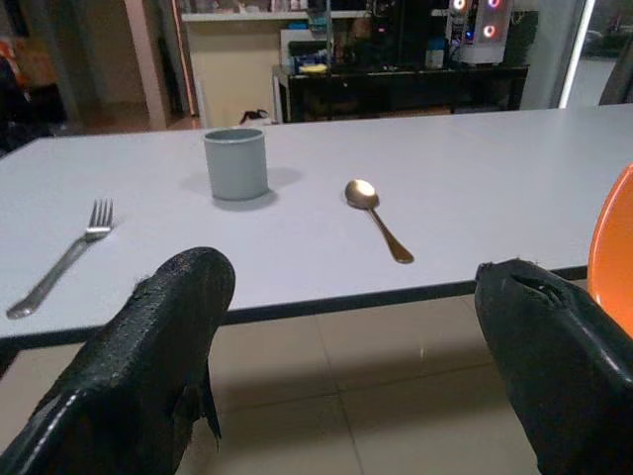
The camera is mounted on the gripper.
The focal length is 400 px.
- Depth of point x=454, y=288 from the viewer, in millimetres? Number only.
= 345
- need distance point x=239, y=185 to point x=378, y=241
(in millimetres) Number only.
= 184
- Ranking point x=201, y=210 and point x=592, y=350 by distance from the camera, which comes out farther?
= point x=201, y=210
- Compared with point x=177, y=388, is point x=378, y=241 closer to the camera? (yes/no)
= No.
